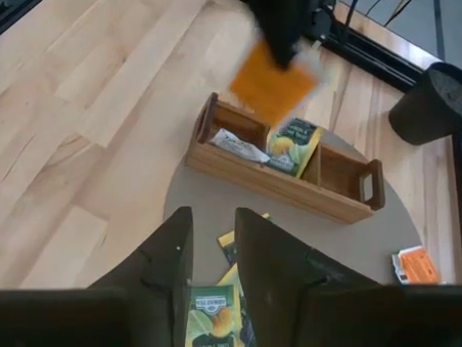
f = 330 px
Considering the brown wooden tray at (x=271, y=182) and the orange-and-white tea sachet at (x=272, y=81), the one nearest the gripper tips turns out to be the orange-and-white tea sachet.
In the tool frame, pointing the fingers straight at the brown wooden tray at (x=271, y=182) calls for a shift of 9.3 cm right and 10.7 cm down.
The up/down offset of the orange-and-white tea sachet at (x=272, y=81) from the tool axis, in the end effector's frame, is 2.6 cm up.
